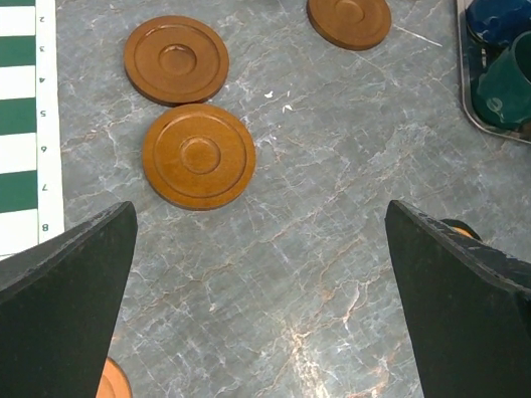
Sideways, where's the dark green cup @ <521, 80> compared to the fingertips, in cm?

right by 27.4 centimetres

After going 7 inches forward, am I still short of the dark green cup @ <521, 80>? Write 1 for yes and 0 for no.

1

